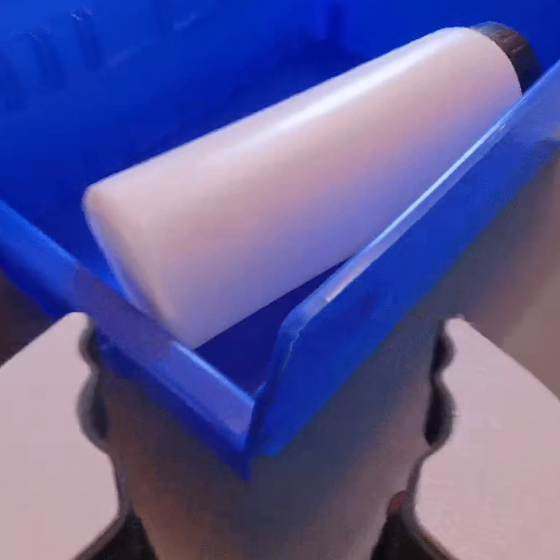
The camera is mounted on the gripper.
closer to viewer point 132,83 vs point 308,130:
point 308,130
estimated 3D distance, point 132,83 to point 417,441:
23.3 cm
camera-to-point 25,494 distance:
7.1 cm
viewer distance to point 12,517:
6.7 cm
